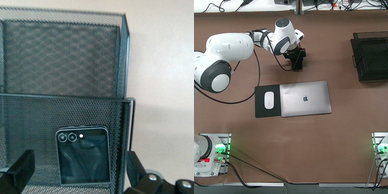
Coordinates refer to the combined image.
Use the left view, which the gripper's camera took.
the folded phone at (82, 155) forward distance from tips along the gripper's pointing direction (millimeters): 47
